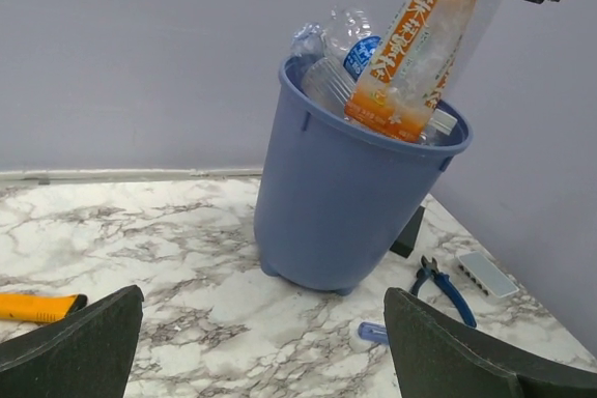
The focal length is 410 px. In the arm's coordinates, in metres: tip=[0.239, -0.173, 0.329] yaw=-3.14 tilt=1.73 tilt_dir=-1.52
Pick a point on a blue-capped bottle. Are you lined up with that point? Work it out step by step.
Blue-capped bottle: at (350, 35)
Going straight down, the gripper lands: below the image
Gap right in the image ≈ 0.089 m
Gap up in the image ≈ 0.435 m
Image right, in the arm's axes = (cos(yaw), sin(yaw)) = (cos(-3.14), sin(-3.14)) = (-1.000, -0.002)
Image up, in the arm's axes = (-sin(yaw), cos(yaw)) = (0.002, -1.000)
Move = gap right × image right + gap up × image up = 0.089 × (-1.000, -0.002) + 0.435 × (0.002, -1.000) = (-0.088, -0.435) m
Goal = tip + move = (0.239, -0.173) + (-0.088, -0.435) = (0.151, -0.608) m
Length of the move = √((-0.088)² + (-0.435)²) = 0.444 m
Lined up (within 0.02 m)? 0.444 ≥ 0.02, so no
